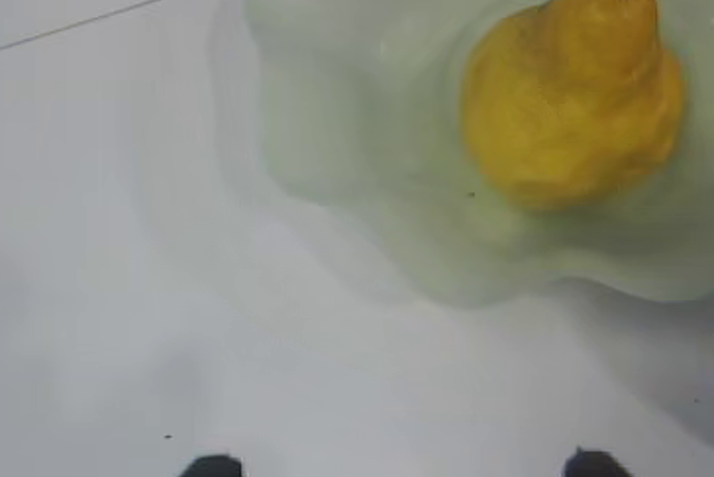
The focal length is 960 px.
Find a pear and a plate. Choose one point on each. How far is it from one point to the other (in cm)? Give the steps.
Pear: at (571, 93), depth ≈ 29.9 cm
Plate: at (344, 85), depth ≈ 36.6 cm
Difference across the image ≈ 7.5 cm
Depth difference = 36.6 − 29.9 = 6.7 cm
Distance = √(difference across the image² + depth difference²) = √(7.5² + 6.7²) = 10.1 cm
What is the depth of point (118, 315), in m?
0.373
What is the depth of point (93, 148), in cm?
40.4
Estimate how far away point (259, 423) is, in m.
0.346
